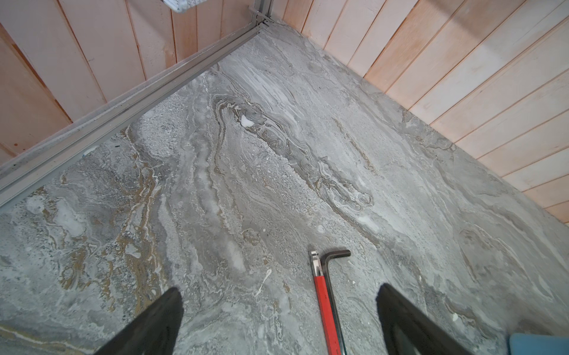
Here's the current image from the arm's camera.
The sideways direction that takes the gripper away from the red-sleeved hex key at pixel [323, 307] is left.
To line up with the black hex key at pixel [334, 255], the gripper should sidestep right.
